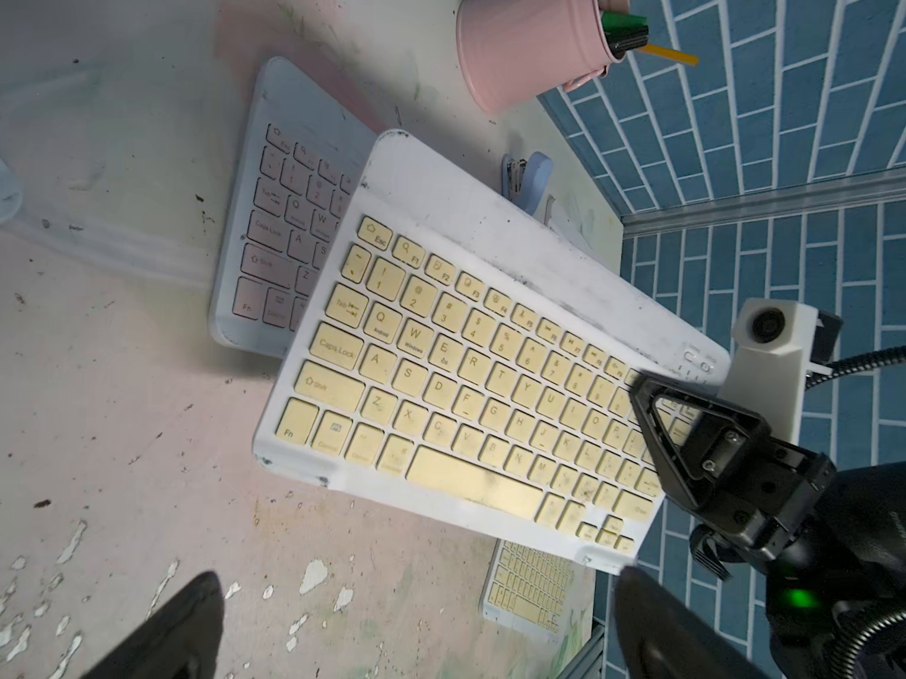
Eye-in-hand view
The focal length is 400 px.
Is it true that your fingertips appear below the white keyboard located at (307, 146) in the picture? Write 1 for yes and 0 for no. 1
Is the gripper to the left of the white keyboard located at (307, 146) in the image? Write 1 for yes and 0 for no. 0
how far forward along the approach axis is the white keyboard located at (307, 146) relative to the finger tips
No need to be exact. roughly 20 centimeters
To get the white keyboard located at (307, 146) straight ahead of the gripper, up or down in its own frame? up
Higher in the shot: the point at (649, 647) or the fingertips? the fingertips
